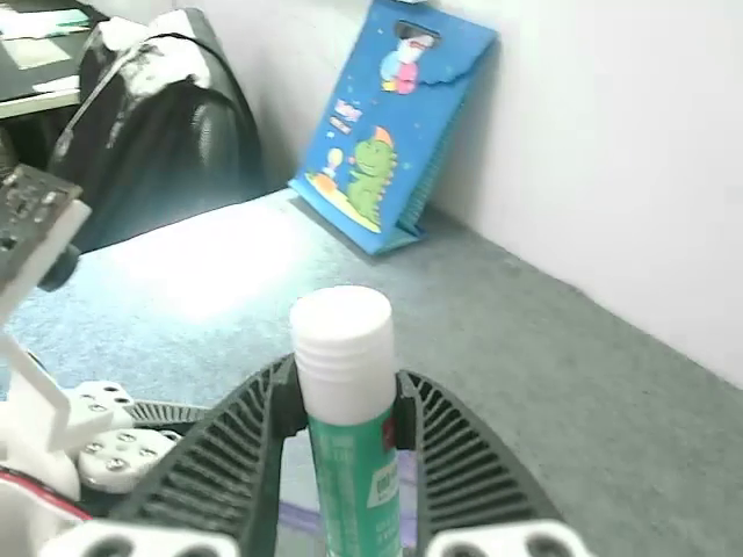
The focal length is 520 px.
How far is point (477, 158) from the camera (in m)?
0.61
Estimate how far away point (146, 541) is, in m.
0.07
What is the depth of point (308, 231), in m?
0.64
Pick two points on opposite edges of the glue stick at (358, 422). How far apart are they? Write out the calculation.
Real size ≈ 1.9 cm
Endpoints: (309, 427), (391, 419)
Apparent size = √((391 - 309)² + (427 - 419)²) = 82 px
